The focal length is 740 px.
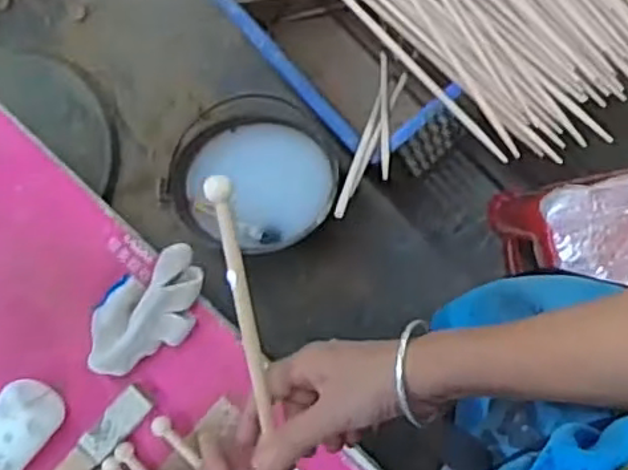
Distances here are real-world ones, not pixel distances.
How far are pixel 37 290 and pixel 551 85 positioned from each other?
650mm

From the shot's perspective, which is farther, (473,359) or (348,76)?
(348,76)

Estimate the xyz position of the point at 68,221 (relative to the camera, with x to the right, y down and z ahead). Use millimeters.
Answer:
(-262, -16, 827)

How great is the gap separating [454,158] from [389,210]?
16.1 cm

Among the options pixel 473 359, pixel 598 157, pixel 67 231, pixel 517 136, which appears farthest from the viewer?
pixel 598 157

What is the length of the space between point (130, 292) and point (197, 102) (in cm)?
76.5

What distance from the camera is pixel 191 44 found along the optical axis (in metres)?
1.44

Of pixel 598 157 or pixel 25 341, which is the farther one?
pixel 598 157

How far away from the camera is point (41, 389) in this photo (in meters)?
0.77

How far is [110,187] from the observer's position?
1471 mm

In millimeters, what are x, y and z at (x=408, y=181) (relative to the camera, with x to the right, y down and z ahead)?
(173, -99, 1349)

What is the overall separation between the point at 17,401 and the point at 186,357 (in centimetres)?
16.4

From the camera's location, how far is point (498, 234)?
1.31 meters

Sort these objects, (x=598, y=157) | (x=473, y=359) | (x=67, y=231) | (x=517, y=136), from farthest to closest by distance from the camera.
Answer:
(x=598, y=157)
(x=517, y=136)
(x=67, y=231)
(x=473, y=359)

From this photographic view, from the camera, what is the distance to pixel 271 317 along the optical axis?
1.20 m

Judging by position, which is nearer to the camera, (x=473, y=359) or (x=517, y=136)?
(x=473, y=359)

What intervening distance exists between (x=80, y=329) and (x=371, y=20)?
1.736 ft

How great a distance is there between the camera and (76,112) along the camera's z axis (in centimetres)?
148.1

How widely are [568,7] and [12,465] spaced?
81.4 cm

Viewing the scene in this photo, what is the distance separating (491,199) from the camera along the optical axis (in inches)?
51.54

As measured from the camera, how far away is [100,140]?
1479mm

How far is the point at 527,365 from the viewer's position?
1.388 ft

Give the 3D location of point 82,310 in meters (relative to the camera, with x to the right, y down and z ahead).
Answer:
(-0.253, 0.082, 0.854)
